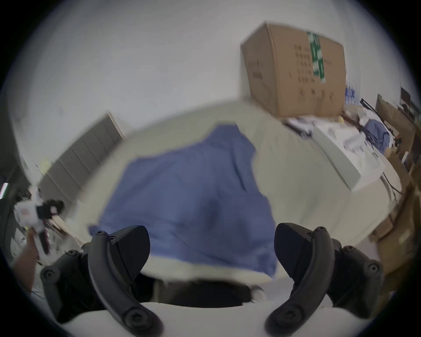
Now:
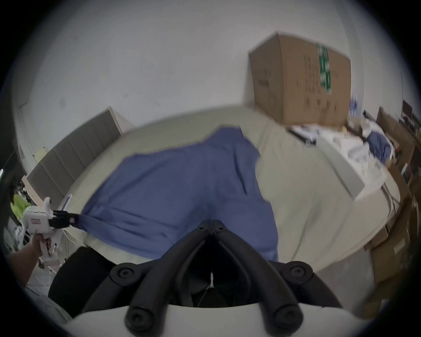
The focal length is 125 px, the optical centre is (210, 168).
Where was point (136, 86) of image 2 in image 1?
[131, 90]
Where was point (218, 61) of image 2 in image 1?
[210, 58]
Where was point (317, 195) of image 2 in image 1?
[312, 188]
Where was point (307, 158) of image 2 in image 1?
[303, 150]
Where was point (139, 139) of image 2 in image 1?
[140, 142]
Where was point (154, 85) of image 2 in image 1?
[149, 88]
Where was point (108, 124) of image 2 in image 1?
[108, 128]
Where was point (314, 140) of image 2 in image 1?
[310, 132]
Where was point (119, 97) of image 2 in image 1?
[116, 102]
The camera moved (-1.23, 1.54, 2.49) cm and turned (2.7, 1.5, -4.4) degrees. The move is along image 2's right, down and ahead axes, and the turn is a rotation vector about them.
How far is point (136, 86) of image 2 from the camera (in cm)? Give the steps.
Match in image 1: (131, 90)
Lens distortion: too large to triangulate
Estimated depth ≈ 92.2 cm
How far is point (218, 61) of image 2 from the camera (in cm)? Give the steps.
Match in image 1: (210, 58)
Lens distortion: too large to triangulate
Estimated depth ≈ 80.8 cm
